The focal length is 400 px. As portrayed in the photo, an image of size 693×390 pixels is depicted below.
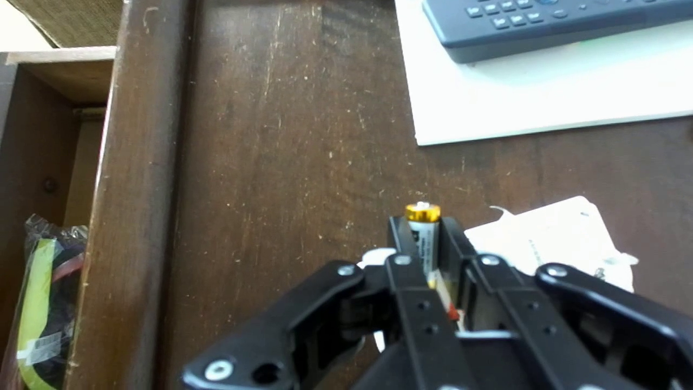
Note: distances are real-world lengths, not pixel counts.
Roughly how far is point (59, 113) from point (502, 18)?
36.4 cm

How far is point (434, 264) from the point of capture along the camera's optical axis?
6.41 inches

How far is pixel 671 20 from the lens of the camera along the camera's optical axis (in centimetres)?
22.9

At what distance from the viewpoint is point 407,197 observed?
0.231m

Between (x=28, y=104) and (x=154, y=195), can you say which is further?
(x=28, y=104)

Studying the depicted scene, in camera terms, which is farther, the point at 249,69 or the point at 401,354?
the point at 249,69

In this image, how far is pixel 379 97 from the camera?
24.9 centimetres

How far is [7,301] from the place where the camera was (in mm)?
290

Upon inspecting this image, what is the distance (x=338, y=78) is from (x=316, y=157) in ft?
0.181

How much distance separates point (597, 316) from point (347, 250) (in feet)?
0.446

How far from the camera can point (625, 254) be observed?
21.6 centimetres

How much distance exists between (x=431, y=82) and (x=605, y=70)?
4.11 inches

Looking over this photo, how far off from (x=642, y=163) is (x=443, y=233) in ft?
0.517

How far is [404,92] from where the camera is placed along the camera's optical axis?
0.249 m

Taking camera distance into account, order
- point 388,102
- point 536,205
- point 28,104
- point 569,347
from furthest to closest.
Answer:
point 28,104 → point 388,102 → point 536,205 → point 569,347

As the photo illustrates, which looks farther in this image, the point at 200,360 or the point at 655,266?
the point at 655,266

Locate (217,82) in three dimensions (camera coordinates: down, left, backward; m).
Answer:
(-0.073, 0.085, -0.256)

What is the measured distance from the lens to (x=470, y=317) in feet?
0.422

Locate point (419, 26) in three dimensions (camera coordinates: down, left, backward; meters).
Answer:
(-0.111, -0.046, -0.259)

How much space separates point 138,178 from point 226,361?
0.165 meters

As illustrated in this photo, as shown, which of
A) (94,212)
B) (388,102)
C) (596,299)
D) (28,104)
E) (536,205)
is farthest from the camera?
(28,104)

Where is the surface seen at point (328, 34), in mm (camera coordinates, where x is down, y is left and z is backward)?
(-107, 14, -263)

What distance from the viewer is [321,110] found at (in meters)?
0.248
